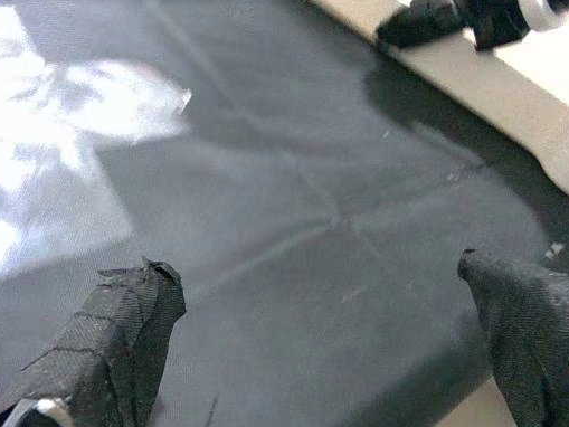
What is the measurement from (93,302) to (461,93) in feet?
1.11

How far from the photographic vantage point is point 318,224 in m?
0.25

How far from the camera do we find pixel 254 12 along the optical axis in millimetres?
381

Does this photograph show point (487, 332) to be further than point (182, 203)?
No

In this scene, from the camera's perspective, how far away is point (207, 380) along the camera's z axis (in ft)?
0.59

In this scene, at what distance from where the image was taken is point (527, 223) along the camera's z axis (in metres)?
0.30

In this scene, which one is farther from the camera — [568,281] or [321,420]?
[321,420]

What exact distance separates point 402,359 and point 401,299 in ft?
0.11

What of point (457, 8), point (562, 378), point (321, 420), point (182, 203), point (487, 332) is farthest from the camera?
point (457, 8)

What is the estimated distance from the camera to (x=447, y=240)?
269 millimetres

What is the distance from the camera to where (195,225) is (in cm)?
22.8

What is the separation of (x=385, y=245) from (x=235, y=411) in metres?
0.12

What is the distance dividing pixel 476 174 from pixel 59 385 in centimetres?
31.1

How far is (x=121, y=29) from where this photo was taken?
31.5 cm

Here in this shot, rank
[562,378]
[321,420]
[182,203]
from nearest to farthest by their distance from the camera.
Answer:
1. [562,378]
2. [321,420]
3. [182,203]

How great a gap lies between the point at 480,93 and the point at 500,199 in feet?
0.29

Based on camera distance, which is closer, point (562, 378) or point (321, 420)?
point (562, 378)

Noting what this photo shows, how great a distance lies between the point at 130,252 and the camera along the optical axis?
0.21 meters

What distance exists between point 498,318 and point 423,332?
14.2 centimetres

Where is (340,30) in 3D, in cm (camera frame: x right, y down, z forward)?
(4.8, -15.5, 39.2)

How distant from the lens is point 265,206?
0.25m

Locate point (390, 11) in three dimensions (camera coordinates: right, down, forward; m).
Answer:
(0.084, -0.159, 0.364)

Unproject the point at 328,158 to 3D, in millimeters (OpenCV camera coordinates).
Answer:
(28, -34, 289)
